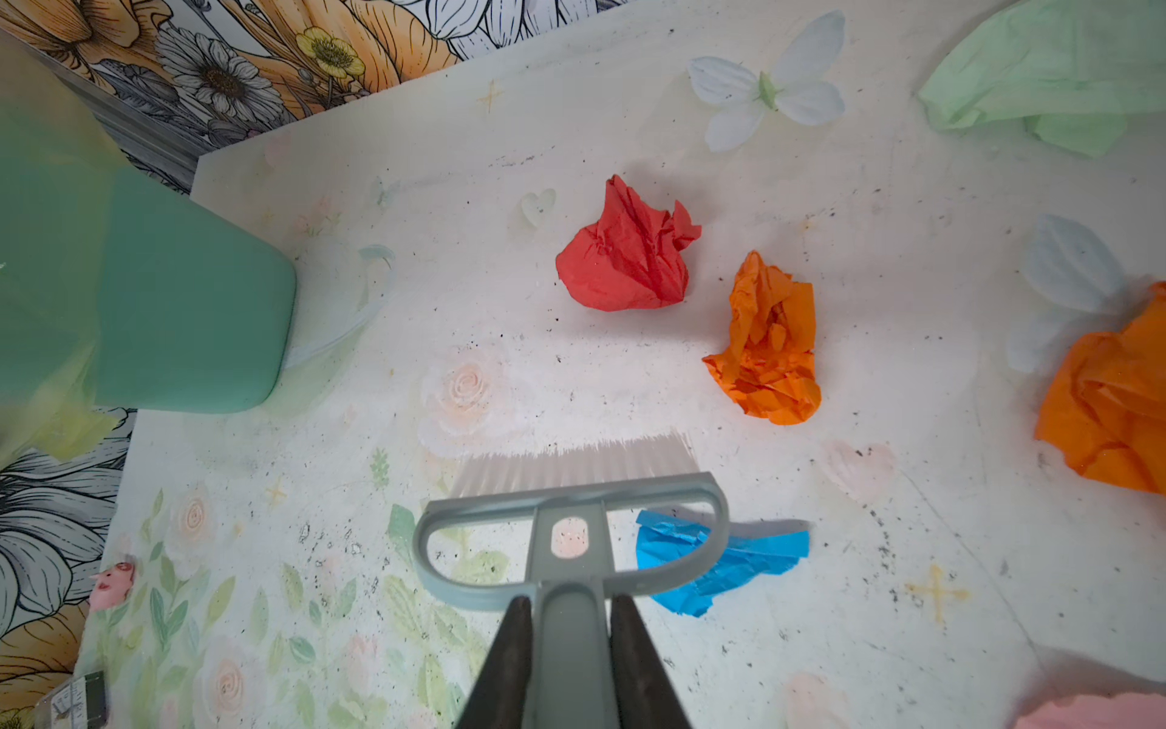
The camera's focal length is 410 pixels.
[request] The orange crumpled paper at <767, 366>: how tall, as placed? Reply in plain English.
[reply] It stands 58 millimetres high.
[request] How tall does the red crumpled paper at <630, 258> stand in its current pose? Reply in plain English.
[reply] Its top is 54 millimetres up.
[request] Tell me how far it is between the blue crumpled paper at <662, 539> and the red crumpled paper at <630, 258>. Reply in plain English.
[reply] My estimate is 172 millimetres.
